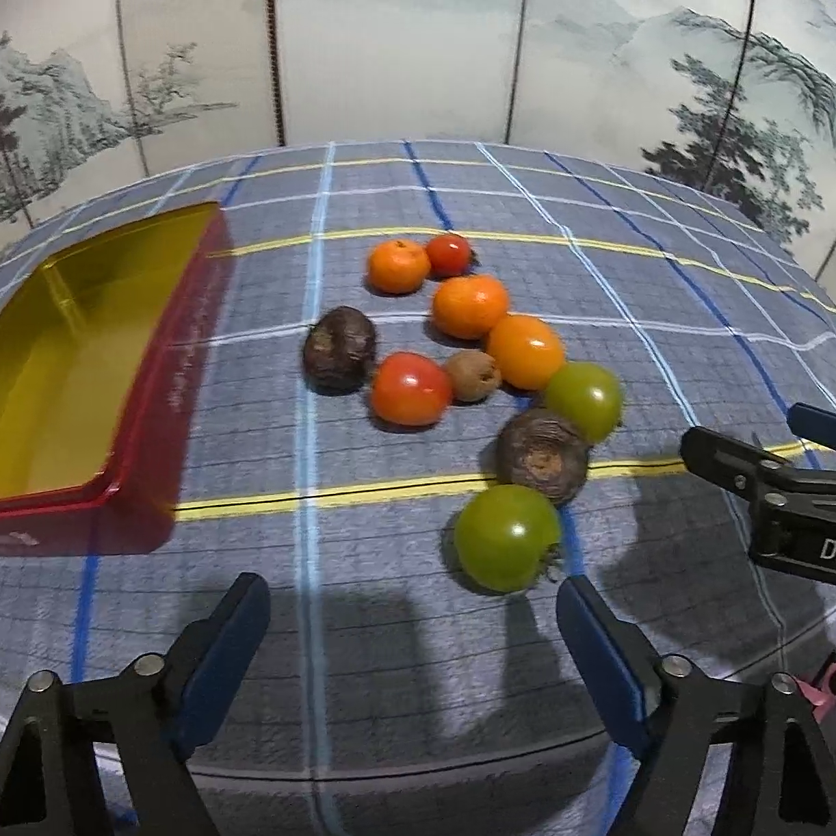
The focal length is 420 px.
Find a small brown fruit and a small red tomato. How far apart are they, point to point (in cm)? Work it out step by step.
Small brown fruit: at (473, 371), depth ≈ 18.1 cm
Small red tomato: at (412, 387), depth ≈ 17.0 cm
Difference across the image ≈ 2.8 cm
Depth difference = 18.1 - 17.0 = 1.1 cm
Distance = sqrt(difference across the image^2 + depth difference^2) = sqrt(2.8^2 + 1.1^2) = 3.0 cm
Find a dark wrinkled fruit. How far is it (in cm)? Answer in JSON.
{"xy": [340, 347], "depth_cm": 18.3}
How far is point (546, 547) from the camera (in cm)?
13.0
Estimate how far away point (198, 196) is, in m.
0.363
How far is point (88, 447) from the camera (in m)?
0.177
